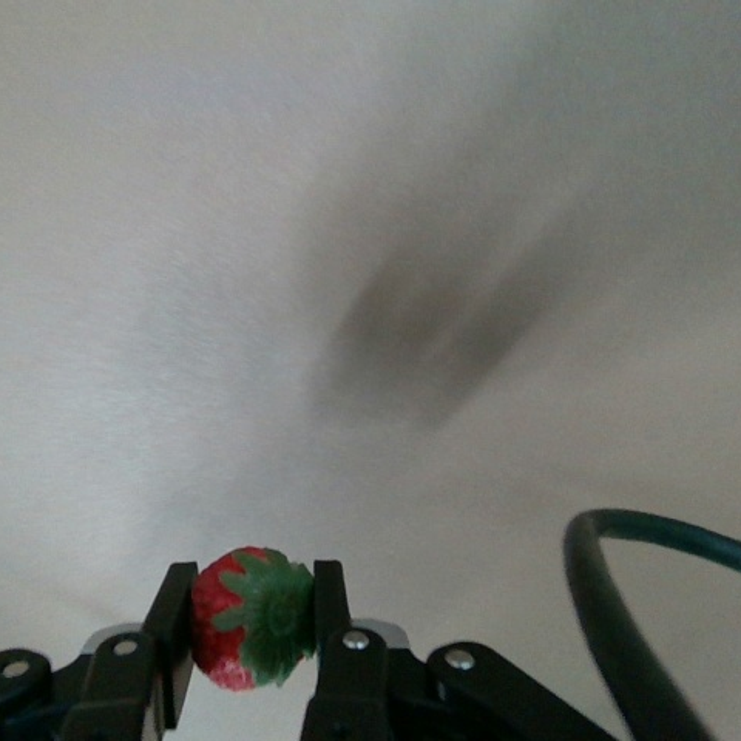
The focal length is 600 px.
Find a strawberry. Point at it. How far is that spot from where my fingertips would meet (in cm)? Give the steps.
Where the fingertips would meet: at (254, 590), depth ≈ 16.4 cm
Strawberry: at (253, 598), depth ≈ 13.1 cm
Ahead = object depth - fingertip depth = 13.1 - 16.4 = -3.3 cm
Right of the fingertips ≈ 0.2 cm
Down from the fingertips ≈ -1.0 cm
Total distance = √(ahead² + right² + down²) = √((-3.3)² + 0.2² + (-1.0)²) = 3.5 cm
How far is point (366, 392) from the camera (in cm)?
21.1
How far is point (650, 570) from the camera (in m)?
0.225
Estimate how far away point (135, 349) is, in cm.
21.7
